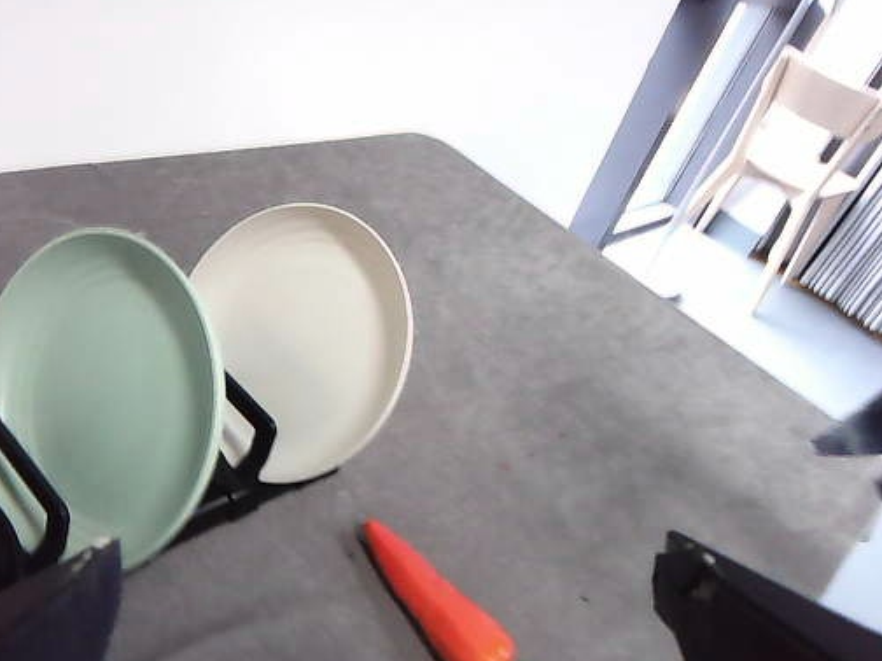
> Which way along the image's horizontal axis does the green plate at x=97, y=364 need to go to meet the carrot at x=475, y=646? Reply with left or right.
right
> Does the green plate at x=97, y=364 need to move down or up in the image so that it reaches the carrot?
down
